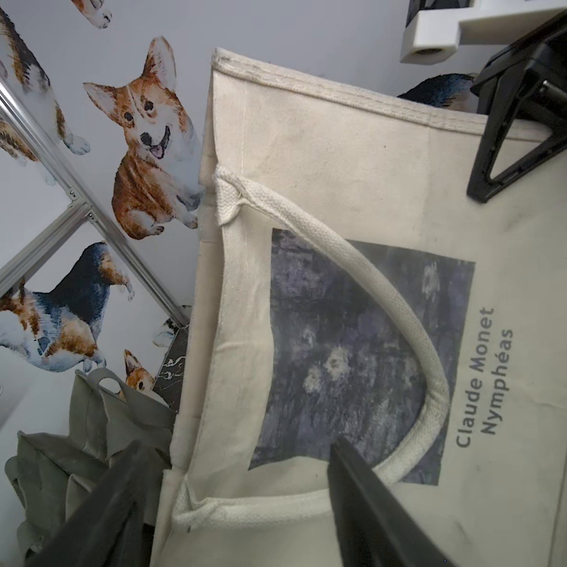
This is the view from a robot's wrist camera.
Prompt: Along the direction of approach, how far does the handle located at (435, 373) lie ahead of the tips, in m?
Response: About 0.120 metres.

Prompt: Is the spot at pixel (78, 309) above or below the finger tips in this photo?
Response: In the photo, the spot at pixel (78, 309) is above the finger tips.

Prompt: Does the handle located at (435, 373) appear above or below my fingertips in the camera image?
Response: In the camera image, the handle located at (435, 373) is above the fingertips.

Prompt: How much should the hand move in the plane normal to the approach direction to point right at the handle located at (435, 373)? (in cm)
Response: The in-plane displacement from the gripper axis to the handle located at (435, 373) amounts to 14.6 centimetres to the right and 8.0 centimetres down.

